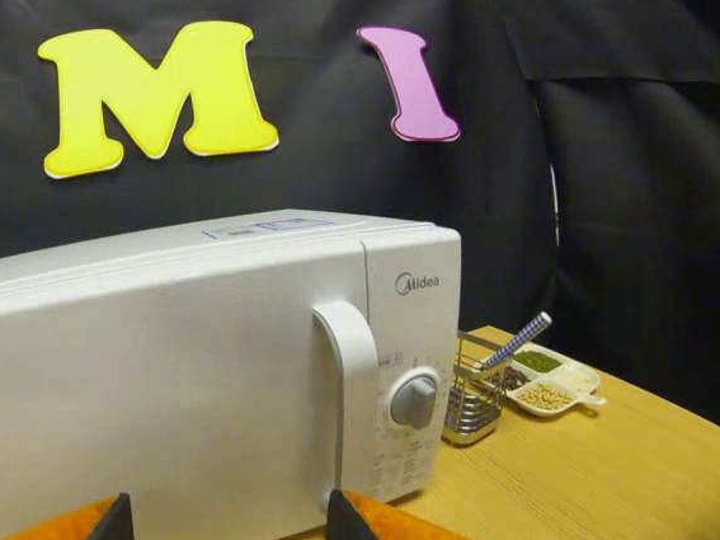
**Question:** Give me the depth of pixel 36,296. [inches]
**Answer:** 4.9 inches.

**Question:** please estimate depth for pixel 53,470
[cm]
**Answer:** 13.2 centimetres.

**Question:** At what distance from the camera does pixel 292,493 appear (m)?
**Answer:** 0.215 metres.

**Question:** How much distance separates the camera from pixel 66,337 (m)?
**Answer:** 0.130 metres.

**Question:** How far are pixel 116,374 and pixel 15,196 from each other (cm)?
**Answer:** 43.9 centimetres.

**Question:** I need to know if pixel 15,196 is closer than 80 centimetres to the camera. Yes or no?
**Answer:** Yes.

